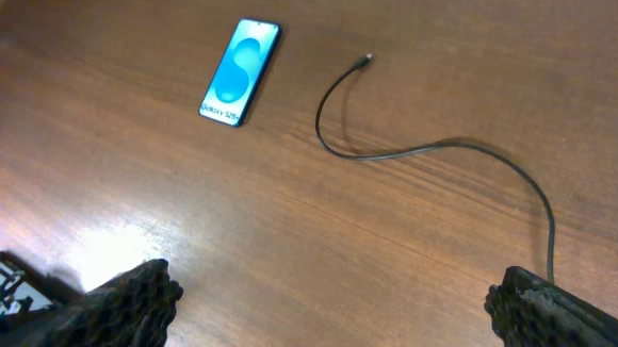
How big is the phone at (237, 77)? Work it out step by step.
Actual size ≈ 15.8 cm
Edge pixels: (219, 120), (261, 21)
Apparent size = √((261 − 219)² + (120 − 21)²) = 108 px
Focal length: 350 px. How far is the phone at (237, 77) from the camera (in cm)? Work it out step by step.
Depth = focal length × actual size / apparent size = 350 × 15.8 / 108 = 51.2 cm
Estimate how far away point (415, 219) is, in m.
0.38
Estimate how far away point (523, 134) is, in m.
0.37
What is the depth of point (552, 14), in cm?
39.4
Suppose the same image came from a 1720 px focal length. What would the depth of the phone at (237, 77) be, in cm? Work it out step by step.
Depth = focal length × actual size / apparent size = 1720 × 15.8 / 108 = 251.6 cm
